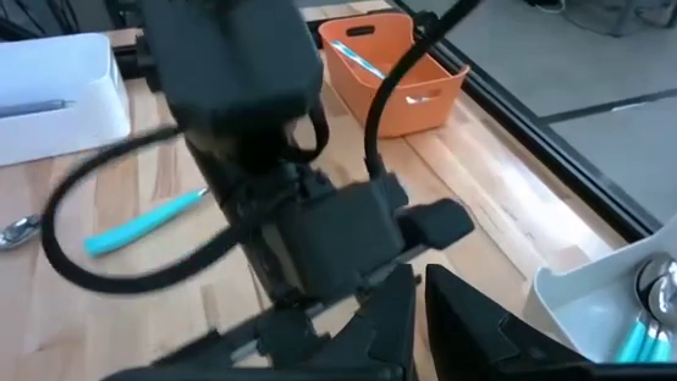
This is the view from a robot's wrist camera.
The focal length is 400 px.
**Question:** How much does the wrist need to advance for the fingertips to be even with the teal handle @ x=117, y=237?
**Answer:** 23.8 centimeters.

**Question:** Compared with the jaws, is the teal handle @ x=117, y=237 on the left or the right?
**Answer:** Left.

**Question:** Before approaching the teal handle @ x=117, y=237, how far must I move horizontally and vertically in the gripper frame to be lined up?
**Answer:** Left: 26.2 centimeters / down: 9.1 centimeters.

